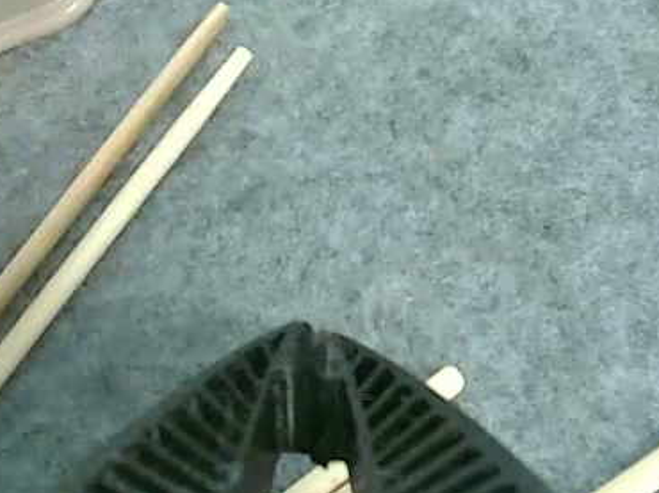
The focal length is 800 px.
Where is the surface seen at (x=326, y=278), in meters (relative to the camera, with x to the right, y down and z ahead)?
(-0.001, 0.007, 0.178)

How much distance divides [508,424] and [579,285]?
1.30 inches

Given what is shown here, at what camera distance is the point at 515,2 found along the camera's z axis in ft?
0.645

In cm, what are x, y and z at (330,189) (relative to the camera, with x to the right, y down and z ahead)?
(0.0, -1.3, 18.6)

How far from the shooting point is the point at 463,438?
0.097 meters

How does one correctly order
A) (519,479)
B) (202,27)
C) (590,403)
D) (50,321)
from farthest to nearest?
(202,27), (50,321), (590,403), (519,479)

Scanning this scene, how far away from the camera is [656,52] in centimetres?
18.5

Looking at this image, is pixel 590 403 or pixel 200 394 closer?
pixel 200 394

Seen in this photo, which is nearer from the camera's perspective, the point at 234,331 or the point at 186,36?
the point at 234,331

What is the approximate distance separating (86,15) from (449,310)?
0.420 feet

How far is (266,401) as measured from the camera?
10.7 cm

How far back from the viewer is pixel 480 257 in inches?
6.86

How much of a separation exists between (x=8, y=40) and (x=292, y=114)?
0.271 ft

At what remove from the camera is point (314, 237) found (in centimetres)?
18.2

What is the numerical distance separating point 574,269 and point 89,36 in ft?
0.455

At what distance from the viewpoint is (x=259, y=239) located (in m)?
0.184

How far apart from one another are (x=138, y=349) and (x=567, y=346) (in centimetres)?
9.2

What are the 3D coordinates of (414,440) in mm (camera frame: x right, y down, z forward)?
(10, 24, 100)

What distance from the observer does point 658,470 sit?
0.151m

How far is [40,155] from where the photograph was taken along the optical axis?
7.98 inches

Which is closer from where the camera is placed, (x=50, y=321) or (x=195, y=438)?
(x=195, y=438)

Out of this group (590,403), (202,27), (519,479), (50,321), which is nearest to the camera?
(519,479)

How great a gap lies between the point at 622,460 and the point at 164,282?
103 mm
